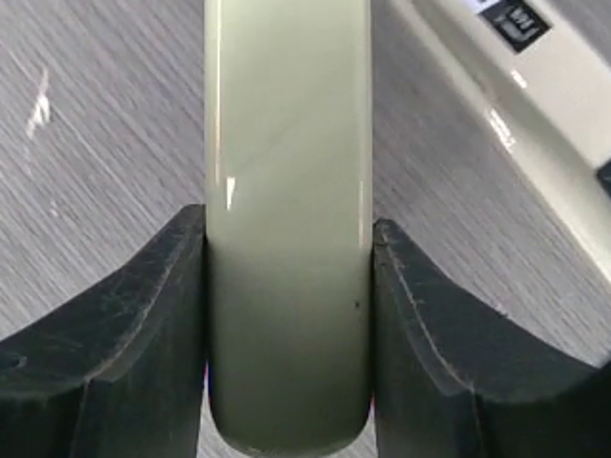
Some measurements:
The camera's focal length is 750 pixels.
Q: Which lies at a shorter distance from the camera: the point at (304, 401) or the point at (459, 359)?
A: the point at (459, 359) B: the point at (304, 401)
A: A
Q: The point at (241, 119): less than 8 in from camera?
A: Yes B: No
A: A
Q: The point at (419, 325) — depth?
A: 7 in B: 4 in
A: B
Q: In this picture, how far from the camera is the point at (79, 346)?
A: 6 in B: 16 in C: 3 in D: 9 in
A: C
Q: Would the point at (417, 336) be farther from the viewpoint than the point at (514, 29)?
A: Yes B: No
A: B
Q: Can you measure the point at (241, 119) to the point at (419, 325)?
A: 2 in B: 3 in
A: A
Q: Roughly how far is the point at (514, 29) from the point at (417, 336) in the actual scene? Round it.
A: 5 in
